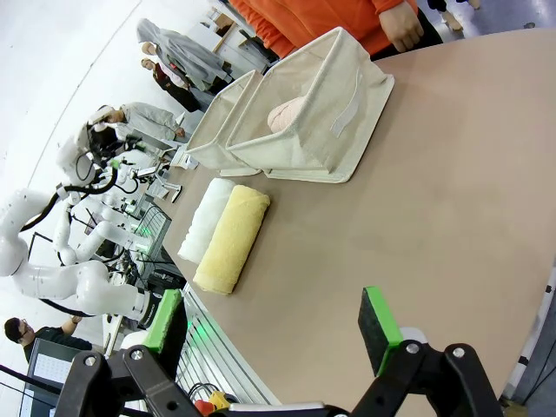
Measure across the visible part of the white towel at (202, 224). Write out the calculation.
True size: about 20.3 cm
Opposite edges: (187, 260), (223, 179)
Size in pixels = sqrt((223 - 187)^2 + (260 - 179)^2) = 89 px
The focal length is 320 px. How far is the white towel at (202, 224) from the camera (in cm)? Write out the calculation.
Distance = focal length * true size / size in pixels = 320 * 20.3 / 89 = 73.0 cm
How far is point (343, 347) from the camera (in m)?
0.343
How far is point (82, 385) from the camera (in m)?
0.077
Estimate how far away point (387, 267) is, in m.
0.349
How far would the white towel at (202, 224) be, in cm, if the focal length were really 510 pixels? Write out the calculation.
Distance = focal length * true size / size in pixels = 510 * 20.3 / 89 = 116.3 cm
